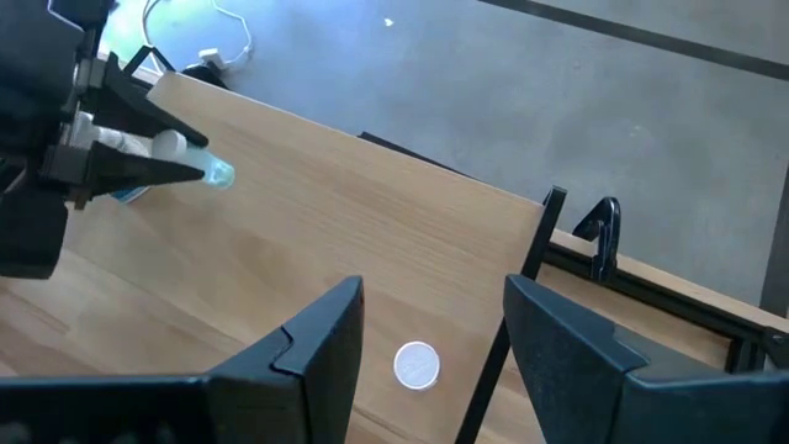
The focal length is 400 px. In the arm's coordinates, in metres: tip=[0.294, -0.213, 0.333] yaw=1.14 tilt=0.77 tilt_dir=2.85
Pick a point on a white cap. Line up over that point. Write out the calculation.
White cap: pixel (417, 363)
Spot straight below the gripper: (454, 351)
Gap right in the image ≈ -0.021 m
Gap up in the image ≈ -0.012 m
Image right, in the arm's axes = (cos(yaw), sin(yaw)) = (cos(1.14), sin(1.14)) = (0.418, 0.909)
Image up, in the arm's axes = (-sin(yaw), cos(yaw)) = (-0.909, 0.418)
Move = gap right · image right + gap up · image up = -0.021 · (0.418, 0.909) + (-0.012) · (-0.909, 0.418) = (0.002, -0.024) m
Target = tip + move = (0.294, -0.213) + (0.002, -0.024) = (0.296, -0.237) m
Distance to move = √(0.002² + (-0.024)²) = 0.024 m
Lined up before the move (within 0.02 m)? 0.024 ≥ 0.02, so no
